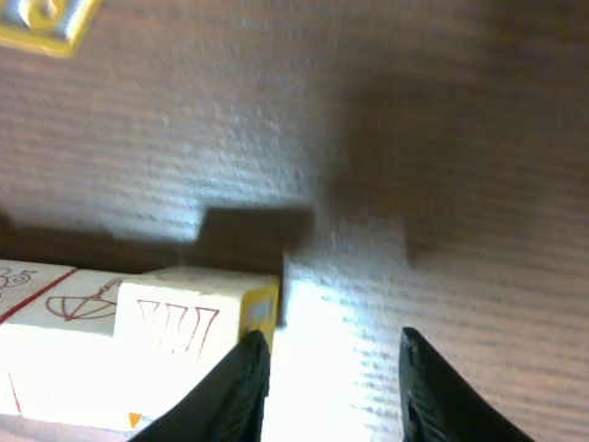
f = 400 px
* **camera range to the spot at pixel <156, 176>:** 12.1 cm.
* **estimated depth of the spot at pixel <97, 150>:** 12.1 cm.
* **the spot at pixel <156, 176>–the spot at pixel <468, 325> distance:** 10.4 cm.
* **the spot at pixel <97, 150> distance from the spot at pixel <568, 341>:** 15.3 cm.
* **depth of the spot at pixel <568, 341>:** 11.5 cm.
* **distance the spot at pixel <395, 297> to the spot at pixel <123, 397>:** 7.8 cm.
